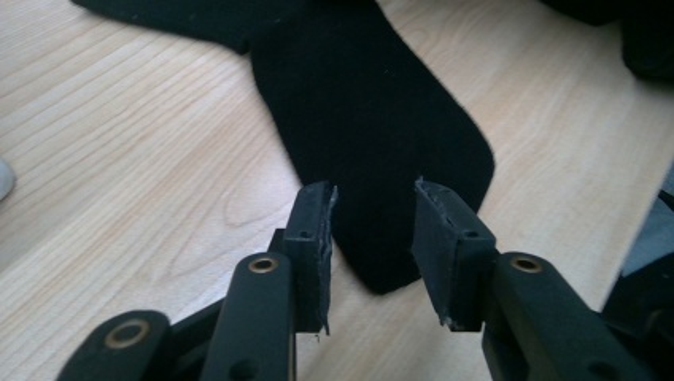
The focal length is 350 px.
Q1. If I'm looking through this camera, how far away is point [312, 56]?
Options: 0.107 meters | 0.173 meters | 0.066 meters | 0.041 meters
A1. 0.173 meters

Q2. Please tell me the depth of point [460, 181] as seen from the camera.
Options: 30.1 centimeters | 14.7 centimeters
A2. 14.7 centimeters

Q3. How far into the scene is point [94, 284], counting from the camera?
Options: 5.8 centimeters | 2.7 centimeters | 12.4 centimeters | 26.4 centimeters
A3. 12.4 centimeters

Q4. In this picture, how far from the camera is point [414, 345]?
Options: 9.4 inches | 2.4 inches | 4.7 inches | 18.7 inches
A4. 4.7 inches

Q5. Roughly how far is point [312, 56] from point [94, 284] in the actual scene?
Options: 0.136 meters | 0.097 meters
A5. 0.136 meters

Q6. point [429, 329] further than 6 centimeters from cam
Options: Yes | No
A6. Yes

